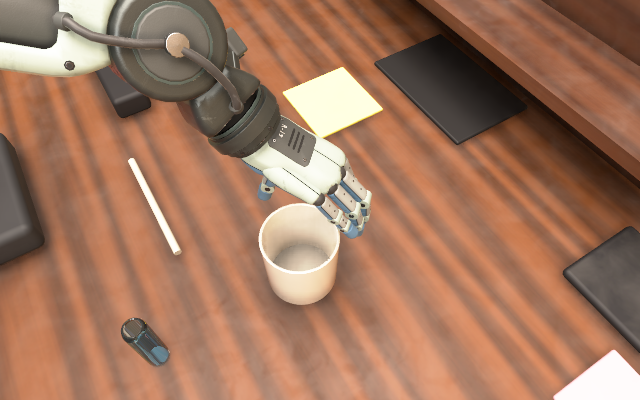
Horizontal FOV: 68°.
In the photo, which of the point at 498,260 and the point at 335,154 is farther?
the point at 498,260

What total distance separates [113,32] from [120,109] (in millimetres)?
482

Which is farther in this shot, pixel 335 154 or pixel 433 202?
pixel 433 202

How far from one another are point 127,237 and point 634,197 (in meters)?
0.704

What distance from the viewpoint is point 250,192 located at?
2.224 feet

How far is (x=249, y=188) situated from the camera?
0.682m

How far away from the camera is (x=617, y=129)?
54.2cm

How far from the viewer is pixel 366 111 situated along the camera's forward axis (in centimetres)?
75.9

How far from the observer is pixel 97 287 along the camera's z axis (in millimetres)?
597

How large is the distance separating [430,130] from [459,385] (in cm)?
38.1

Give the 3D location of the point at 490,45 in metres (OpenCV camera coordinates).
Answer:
(0.225, -0.204, 0.628)

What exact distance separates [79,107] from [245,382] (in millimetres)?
528

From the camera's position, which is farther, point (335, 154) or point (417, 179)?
point (417, 179)

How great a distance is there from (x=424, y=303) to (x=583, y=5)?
0.446 metres

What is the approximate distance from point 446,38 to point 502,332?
547 millimetres

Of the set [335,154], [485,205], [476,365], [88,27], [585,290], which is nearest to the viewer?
[88,27]

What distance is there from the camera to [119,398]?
52.3 cm

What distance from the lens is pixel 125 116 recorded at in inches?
29.65

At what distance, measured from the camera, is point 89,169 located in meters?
0.702

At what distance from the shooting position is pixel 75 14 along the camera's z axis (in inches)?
11.15

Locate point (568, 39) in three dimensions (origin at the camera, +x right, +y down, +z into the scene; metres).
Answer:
(0.330, -0.213, 0.633)

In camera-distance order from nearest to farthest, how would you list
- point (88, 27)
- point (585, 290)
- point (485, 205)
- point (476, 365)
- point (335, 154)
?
point (88, 27) → point (335, 154) → point (476, 365) → point (585, 290) → point (485, 205)

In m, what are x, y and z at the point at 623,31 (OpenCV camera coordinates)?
(0.383, -0.213, 0.600)
